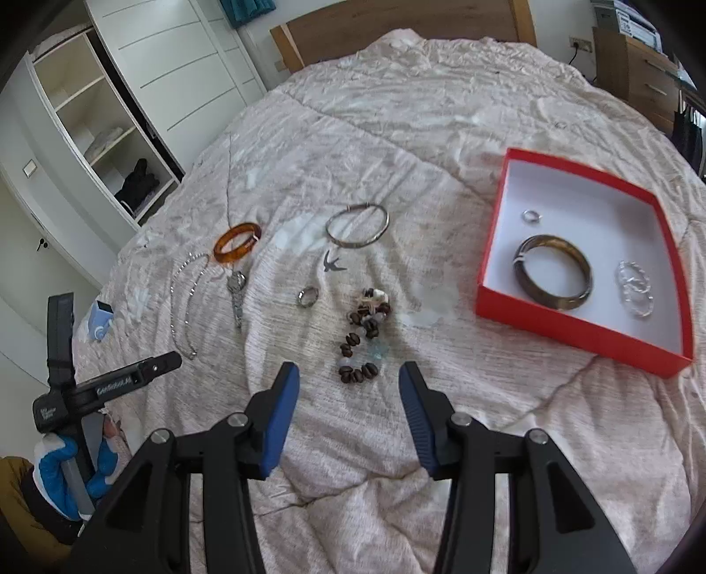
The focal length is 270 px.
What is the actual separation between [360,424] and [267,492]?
3.83 inches

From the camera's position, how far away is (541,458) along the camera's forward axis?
2.00 inches

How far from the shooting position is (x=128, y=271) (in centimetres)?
45.5

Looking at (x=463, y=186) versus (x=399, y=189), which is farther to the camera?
(x=399, y=189)

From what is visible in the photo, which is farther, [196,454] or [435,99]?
[435,99]

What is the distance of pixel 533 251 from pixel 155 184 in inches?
60.92

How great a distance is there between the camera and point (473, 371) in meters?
0.162

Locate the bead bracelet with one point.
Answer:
(364,338)

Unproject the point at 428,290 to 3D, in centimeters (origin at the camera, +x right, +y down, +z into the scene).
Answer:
(6.2, -0.6, 20.7)

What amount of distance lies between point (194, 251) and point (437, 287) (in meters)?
0.345

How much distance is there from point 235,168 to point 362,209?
1.495ft

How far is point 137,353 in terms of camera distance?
30.4 cm

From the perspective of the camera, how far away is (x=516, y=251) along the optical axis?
0.198 metres

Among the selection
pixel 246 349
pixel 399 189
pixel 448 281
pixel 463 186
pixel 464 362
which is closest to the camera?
pixel 464 362

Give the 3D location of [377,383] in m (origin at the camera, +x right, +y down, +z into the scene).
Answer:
(0.020, 0.060, 0.181)

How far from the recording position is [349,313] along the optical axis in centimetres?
22.3

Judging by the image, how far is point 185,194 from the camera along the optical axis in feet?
2.104

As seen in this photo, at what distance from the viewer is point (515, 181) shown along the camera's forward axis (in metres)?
0.248
